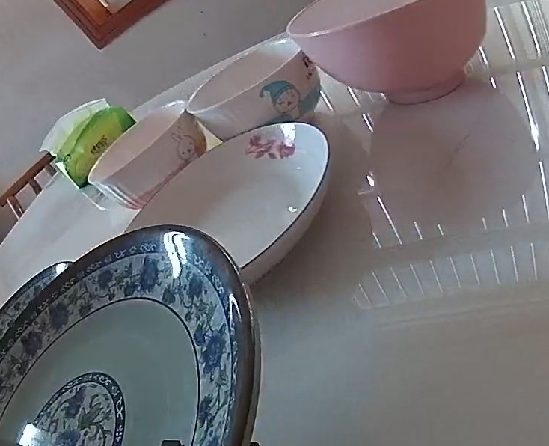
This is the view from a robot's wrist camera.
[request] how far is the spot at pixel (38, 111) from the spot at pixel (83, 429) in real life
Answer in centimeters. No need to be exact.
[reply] 174 cm
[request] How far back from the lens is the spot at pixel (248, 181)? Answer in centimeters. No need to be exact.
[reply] 33 cm
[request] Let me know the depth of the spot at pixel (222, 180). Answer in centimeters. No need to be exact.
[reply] 34 cm
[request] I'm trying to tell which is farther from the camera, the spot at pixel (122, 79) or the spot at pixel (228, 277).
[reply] the spot at pixel (122, 79)
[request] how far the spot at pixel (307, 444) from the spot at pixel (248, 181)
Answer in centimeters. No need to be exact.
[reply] 21 cm
